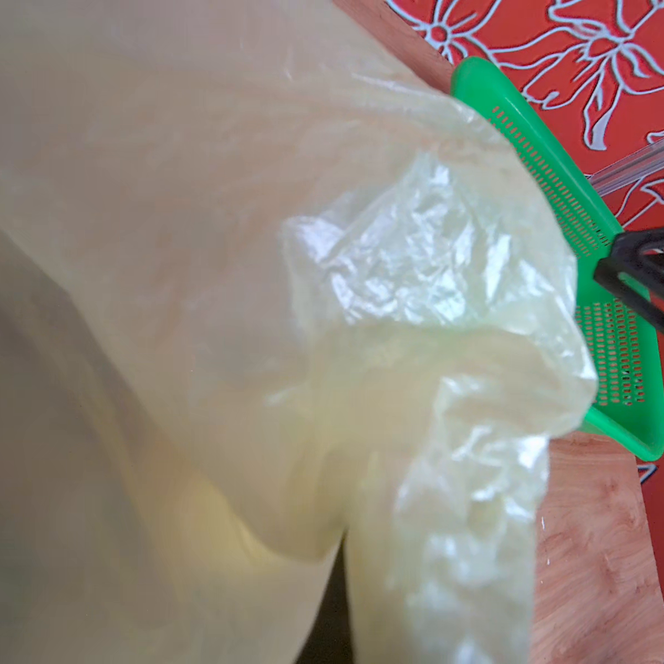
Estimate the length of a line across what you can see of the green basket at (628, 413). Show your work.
Actual size ≈ 36.8 cm
Edge pixels: (502, 71), (652, 460)
Size in pixels = √((652 - 502)² + (460 - 71)²) = 417 px
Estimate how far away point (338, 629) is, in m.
0.06
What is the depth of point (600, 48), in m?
0.50
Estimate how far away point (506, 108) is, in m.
0.35
